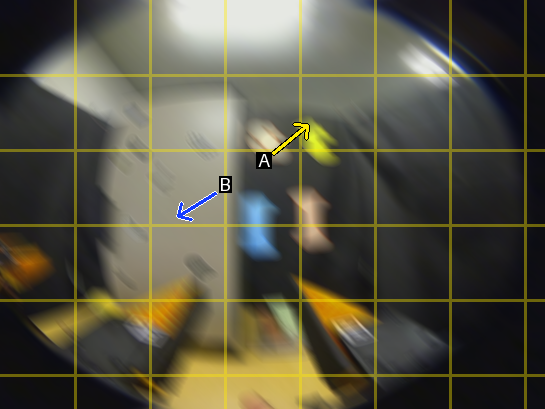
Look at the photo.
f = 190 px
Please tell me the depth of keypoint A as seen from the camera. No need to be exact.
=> It's 101 cm away.
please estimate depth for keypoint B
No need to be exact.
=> The depth is 37 cm.
